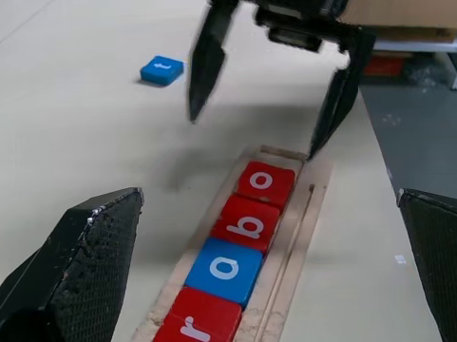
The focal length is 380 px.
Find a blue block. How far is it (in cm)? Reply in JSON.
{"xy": [224, 270], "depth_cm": 18.6}
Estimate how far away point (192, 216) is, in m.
0.226
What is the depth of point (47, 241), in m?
0.069
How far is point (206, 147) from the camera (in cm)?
27.3
